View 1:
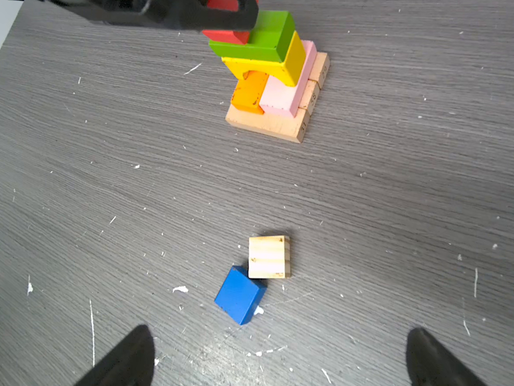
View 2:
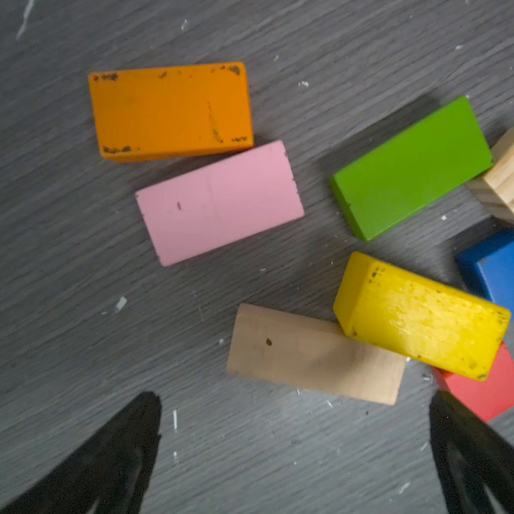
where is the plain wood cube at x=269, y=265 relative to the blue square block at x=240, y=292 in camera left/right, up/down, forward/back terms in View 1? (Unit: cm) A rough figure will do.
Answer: right: 2 cm, up: 2 cm, back: 0 cm
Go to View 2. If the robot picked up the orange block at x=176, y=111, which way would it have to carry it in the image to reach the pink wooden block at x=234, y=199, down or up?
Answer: down
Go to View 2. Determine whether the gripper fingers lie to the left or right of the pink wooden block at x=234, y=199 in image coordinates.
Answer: right
